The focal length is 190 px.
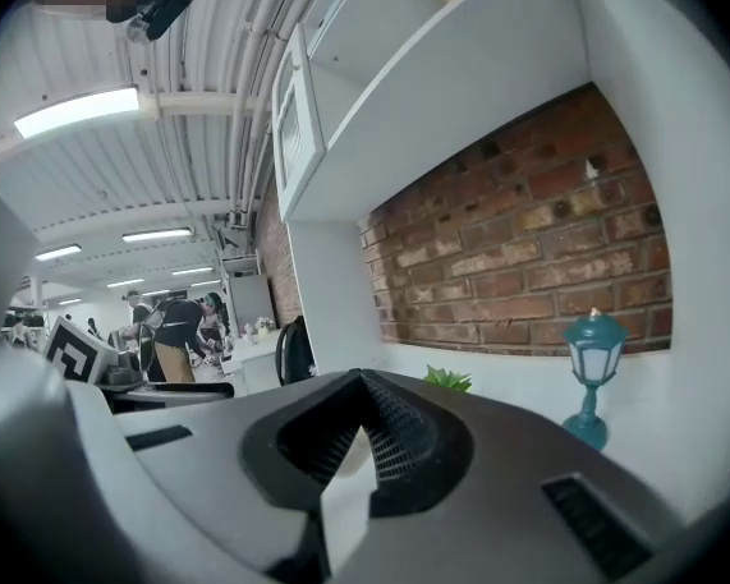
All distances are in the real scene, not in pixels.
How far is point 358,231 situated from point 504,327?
0.527 meters

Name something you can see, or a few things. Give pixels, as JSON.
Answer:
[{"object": "blue lantern ornament", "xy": [590, 373]}]

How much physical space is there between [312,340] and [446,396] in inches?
19.68

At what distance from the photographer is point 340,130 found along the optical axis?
243 millimetres

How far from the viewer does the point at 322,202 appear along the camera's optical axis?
468 millimetres

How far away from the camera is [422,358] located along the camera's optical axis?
51.8cm

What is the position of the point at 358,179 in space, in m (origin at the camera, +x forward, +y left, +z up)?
(0.395, 0.013, 0.253)

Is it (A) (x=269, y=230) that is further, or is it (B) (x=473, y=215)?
(A) (x=269, y=230)

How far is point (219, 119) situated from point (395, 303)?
2471 mm

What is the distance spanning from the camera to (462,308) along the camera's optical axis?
1.594ft

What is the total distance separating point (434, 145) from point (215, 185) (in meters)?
3.419

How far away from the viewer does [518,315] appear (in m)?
0.372

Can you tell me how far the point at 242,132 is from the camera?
48.62 inches

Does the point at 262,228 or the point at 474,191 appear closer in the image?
the point at 474,191

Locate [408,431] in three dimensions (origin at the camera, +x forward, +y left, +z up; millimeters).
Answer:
(72, -18, -59)

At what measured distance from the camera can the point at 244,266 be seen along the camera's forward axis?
9.976ft

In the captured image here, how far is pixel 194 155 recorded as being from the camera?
1.567 meters

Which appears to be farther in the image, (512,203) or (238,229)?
(238,229)
